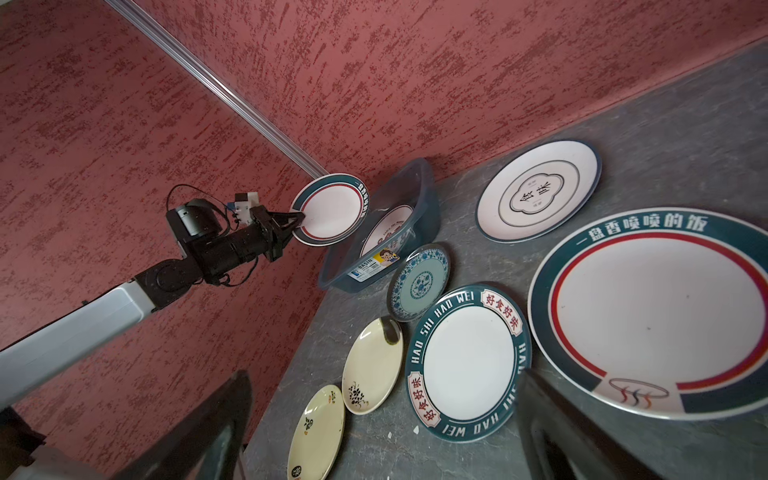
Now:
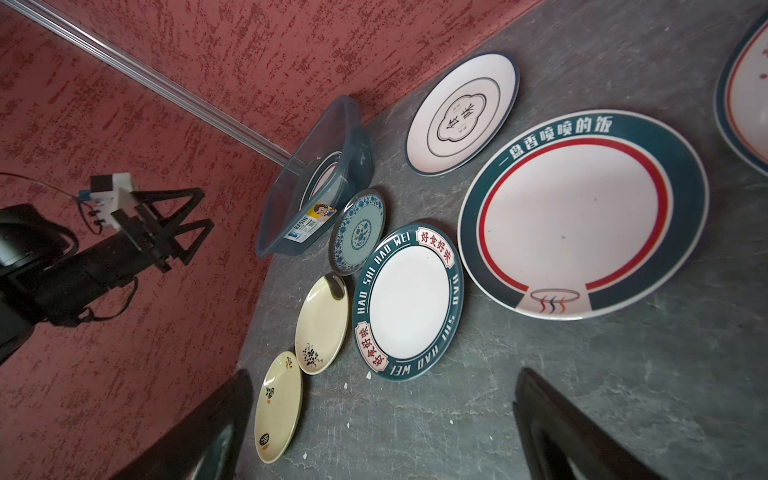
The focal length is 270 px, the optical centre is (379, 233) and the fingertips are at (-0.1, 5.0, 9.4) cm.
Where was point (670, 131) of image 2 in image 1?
out of view
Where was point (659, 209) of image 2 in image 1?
[765, 319]
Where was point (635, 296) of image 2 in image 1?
[738, 408]
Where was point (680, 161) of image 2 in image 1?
out of view
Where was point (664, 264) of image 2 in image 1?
out of view
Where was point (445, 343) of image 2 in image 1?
[507, 413]
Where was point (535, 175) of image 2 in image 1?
[617, 260]
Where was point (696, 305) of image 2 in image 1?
out of view
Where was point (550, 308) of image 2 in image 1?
[633, 400]
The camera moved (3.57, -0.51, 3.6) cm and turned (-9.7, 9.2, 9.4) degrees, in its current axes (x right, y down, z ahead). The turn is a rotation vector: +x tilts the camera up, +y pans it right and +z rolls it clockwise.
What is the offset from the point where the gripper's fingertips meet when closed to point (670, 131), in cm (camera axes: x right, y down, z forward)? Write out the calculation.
Same point in image 1: out of view, so can't triangulate
Depth by eye ~ 19.7 cm
Right of the camera ~ 21.4 cm
Down from the camera ~ -7.0 cm
From the fingertips = (right, down, depth) - fingertips = (21.4, -7.0, 19.7) - (-0.1, 5.0, 9.4) = (21.5, -12.0, 10.3) cm
Would closing now pinch that exact spot? no
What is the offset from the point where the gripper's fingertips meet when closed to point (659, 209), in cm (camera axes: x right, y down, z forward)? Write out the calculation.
Same point in image 1: (765, 319)
Lens distortion: small
Corrected for the turn = (765, 319) rotated by (9.7, -9.2, -9.4) degrees = (656, 212)
Parallax in x = 656 - 659 = -3 px, too small to triangulate
Depth by eye ~ 19.5 cm
Right of the camera = (x - centre x) * depth / focal length = (659 - 379) * 19.5 / 270 = 20.2 cm
Down from the camera = (y - centre y) * depth / focal length = (209 - 233) * 19.5 / 270 = -1.7 cm
From the fingertips = (right, down, depth) - fingertips = (20.2, -1.7, 19.5) - (-0.1, 5.0, 9.4) = (20.3, -6.7, 10.1) cm
Would closing now pinch that exact spot? no
